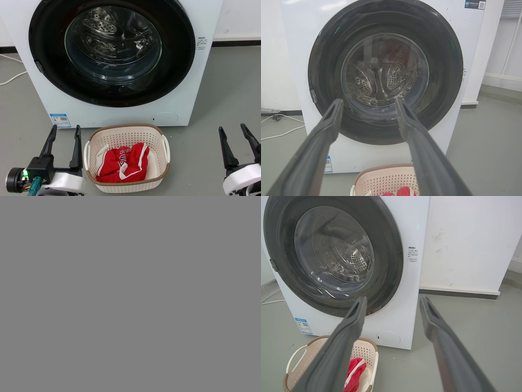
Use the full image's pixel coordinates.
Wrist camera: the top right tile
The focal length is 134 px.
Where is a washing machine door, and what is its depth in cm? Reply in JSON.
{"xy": [443, 68], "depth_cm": 42.2}
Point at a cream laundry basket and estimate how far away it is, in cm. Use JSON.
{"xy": [386, 174], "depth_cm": 53.5}
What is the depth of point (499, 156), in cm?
72.3
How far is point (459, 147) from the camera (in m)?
0.804
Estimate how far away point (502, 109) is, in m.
1.188
